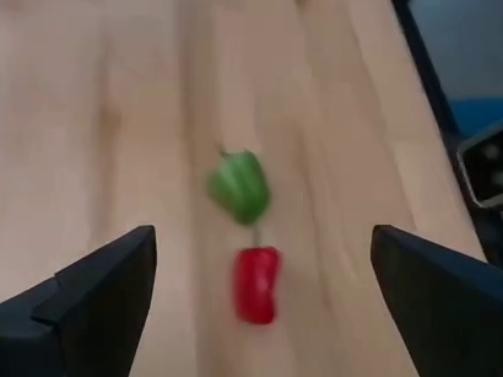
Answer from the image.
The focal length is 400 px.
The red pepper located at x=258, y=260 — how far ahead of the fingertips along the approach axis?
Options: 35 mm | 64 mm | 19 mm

64 mm

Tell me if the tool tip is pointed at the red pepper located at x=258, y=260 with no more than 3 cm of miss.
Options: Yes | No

No

